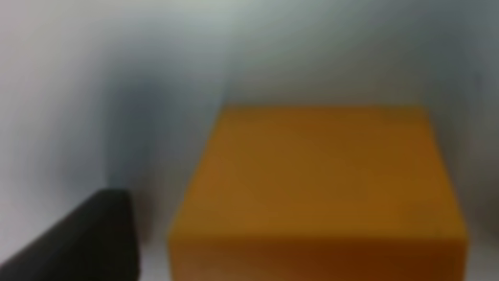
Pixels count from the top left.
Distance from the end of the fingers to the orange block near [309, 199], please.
32 mm.

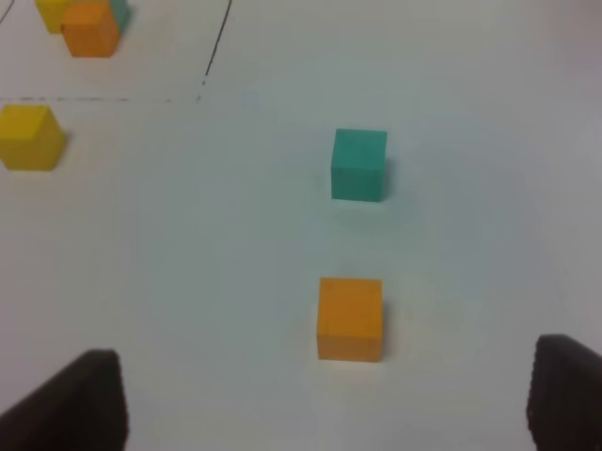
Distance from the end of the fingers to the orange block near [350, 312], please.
239 mm.

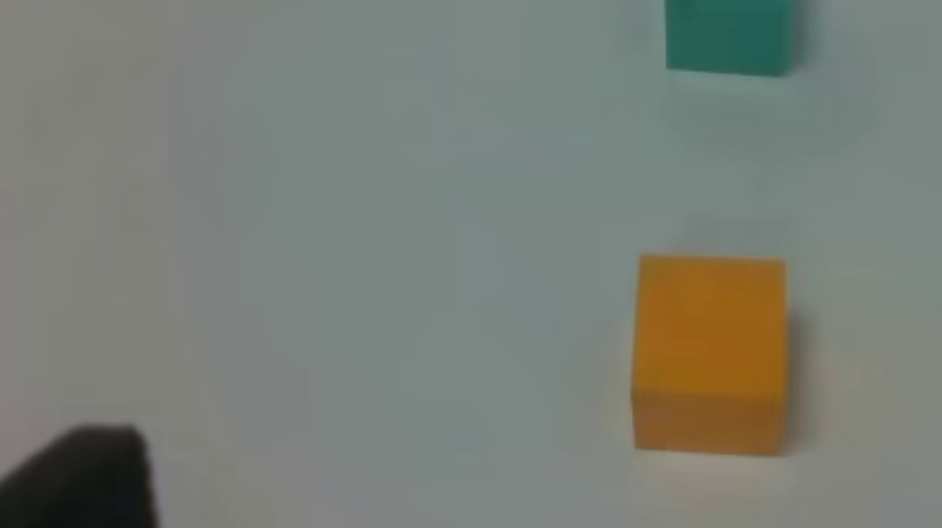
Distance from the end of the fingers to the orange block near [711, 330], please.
240 mm.

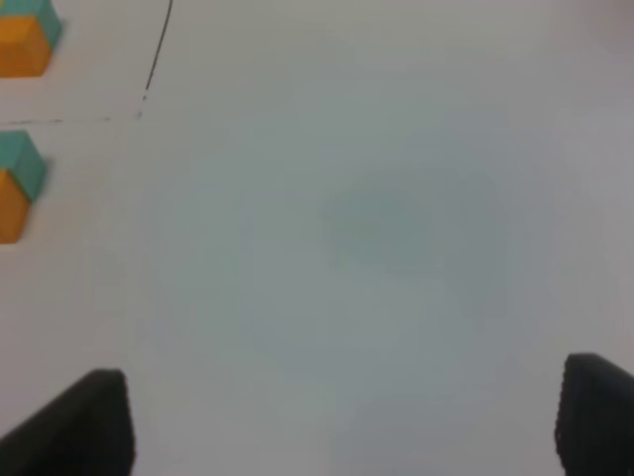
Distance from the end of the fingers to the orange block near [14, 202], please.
353 mm.

